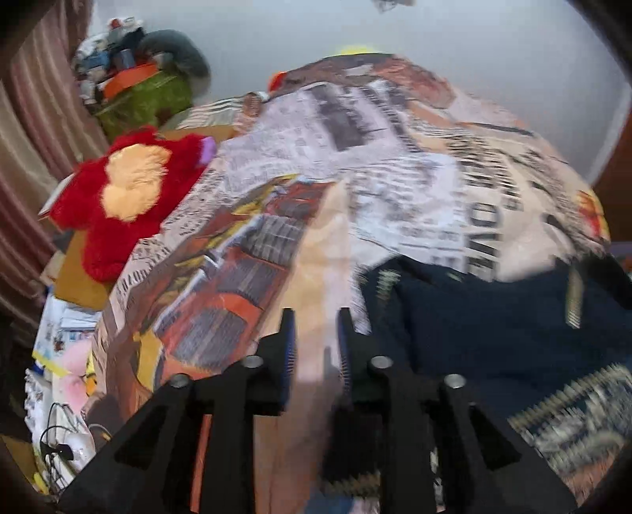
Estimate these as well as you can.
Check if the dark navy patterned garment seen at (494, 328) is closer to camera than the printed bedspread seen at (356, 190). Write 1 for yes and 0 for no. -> 1
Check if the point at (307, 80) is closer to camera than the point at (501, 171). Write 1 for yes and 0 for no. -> 0
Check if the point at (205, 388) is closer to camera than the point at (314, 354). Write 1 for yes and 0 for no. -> 1
